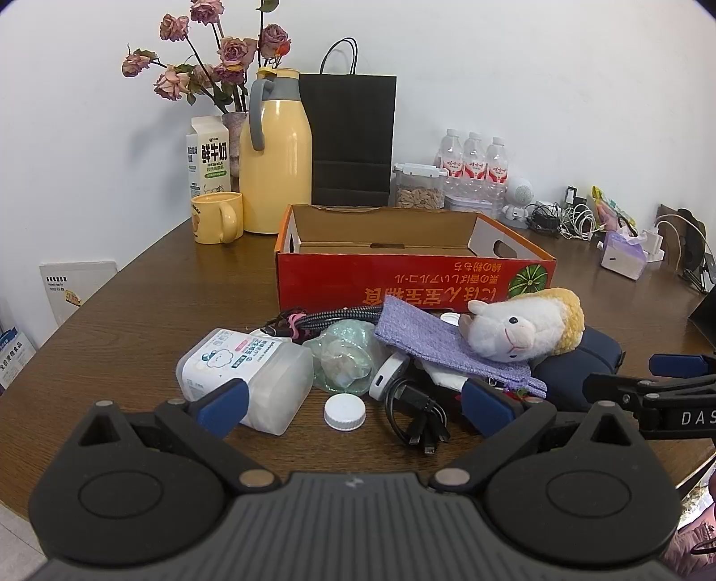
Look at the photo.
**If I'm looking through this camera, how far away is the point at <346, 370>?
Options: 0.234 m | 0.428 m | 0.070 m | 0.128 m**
0.234 m

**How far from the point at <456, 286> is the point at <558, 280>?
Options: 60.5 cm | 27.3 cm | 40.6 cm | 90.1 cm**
27.3 cm

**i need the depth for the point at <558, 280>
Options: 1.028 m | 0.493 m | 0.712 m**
0.493 m

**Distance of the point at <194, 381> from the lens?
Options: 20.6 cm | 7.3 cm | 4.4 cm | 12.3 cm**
20.6 cm

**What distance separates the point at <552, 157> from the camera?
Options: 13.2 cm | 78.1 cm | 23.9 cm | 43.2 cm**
78.1 cm

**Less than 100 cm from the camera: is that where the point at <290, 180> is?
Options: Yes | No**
Yes

